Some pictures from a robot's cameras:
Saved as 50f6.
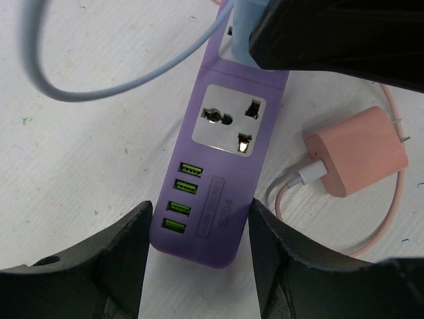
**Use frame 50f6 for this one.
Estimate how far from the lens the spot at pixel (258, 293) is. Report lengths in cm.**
11.6

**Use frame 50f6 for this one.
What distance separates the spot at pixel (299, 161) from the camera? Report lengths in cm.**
17.1

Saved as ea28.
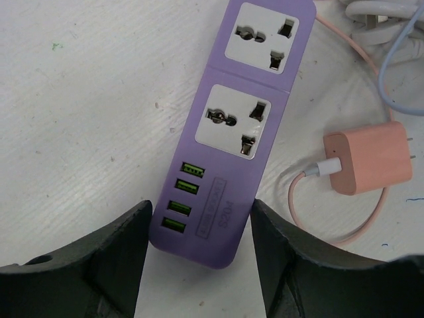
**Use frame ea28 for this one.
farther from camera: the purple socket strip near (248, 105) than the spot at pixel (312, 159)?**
No.

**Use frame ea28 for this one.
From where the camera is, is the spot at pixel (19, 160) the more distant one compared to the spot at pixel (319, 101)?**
No.

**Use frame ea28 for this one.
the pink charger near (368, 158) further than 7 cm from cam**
Yes.

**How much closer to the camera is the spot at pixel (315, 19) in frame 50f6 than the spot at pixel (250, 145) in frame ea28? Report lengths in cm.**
6.9

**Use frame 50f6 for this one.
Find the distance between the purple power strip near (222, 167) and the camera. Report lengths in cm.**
13.8

